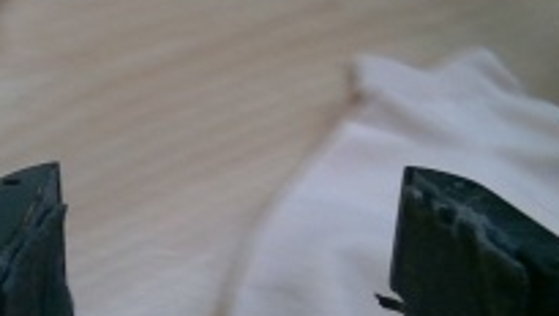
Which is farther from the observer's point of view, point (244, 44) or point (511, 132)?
point (511, 132)

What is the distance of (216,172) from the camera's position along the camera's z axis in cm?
17.5

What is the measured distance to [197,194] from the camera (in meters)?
0.167

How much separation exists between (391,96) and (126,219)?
12.0 centimetres

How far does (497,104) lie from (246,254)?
0.465 ft

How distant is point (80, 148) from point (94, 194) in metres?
0.017

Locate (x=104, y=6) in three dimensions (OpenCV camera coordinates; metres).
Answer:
(-0.063, -0.055, 0.210)

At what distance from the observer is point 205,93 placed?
0.647ft

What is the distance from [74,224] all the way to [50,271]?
6.3 centimetres

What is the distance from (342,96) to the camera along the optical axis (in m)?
0.223

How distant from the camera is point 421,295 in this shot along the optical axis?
10.0 cm

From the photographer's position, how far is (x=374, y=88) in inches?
9.18

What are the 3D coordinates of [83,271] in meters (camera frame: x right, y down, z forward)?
(-0.048, 0.028, 0.138)

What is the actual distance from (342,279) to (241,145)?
53mm

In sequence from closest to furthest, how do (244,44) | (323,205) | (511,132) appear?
(323,205) → (244,44) → (511,132)

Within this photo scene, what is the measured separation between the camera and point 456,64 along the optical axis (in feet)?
0.873

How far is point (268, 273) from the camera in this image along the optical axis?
156 millimetres

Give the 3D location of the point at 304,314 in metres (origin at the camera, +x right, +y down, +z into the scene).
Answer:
(0.006, 0.040, 0.151)

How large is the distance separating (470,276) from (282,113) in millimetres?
124

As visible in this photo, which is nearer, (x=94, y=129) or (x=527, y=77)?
(x=94, y=129)

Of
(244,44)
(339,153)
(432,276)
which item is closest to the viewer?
(432,276)

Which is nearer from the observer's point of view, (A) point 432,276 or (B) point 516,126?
(A) point 432,276

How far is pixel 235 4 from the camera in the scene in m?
0.240
